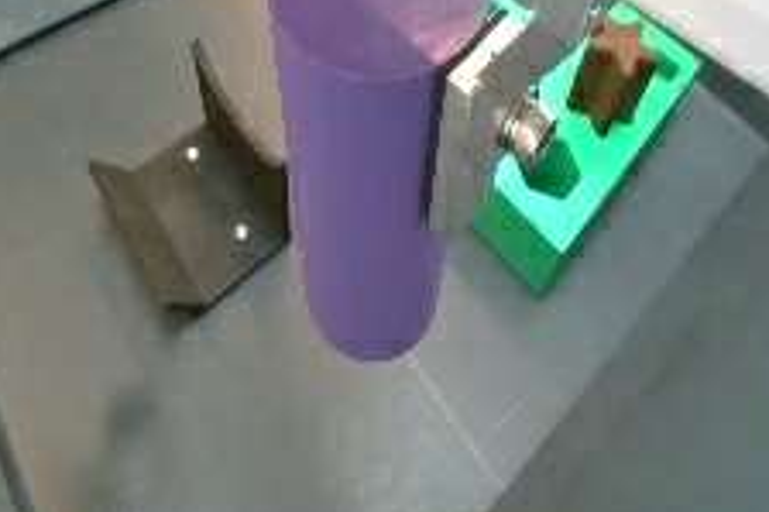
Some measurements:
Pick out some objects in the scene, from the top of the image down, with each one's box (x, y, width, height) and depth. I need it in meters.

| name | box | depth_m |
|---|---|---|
| brown star-shaped peg | [566, 21, 93, 116] | 0.398 |
| black curved bracket | [89, 41, 203, 272] | 0.431 |

